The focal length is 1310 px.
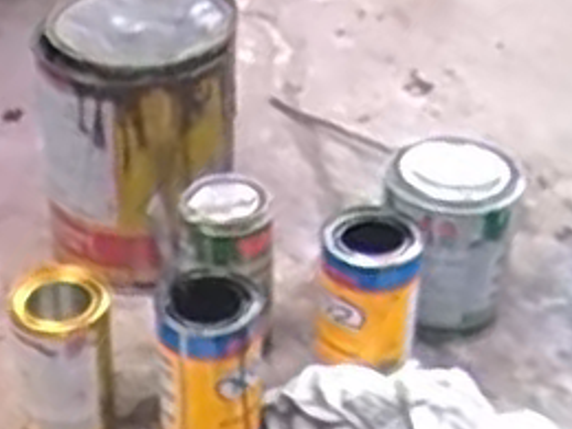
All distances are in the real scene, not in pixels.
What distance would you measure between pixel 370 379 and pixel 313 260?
0.187 m

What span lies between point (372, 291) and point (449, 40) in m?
0.608

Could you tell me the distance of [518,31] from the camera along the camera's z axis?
147.6 cm

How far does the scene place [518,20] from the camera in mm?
1504

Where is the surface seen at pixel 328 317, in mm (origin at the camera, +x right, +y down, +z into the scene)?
(32, 77, 984)

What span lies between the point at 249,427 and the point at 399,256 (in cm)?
16.1

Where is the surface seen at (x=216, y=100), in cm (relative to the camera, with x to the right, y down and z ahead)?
(-5.5, -8.9, 103.5)

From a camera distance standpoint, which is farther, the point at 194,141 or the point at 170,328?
the point at 194,141

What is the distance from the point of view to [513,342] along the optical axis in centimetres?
104.7

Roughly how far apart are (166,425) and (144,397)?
5.8 cm

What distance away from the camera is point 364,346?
3.229 ft

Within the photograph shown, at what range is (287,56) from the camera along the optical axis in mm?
1416

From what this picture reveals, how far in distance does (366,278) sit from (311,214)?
251mm

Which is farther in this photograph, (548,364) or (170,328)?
(548,364)

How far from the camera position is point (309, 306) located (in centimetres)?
110.1

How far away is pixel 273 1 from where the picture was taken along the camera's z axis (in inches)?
61.24

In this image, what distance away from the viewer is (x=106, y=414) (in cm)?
94.9

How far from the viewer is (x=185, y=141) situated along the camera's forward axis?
103.2cm

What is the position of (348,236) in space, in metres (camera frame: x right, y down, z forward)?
(0.045, 0.016, 0.958)

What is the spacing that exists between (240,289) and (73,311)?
0.391 feet
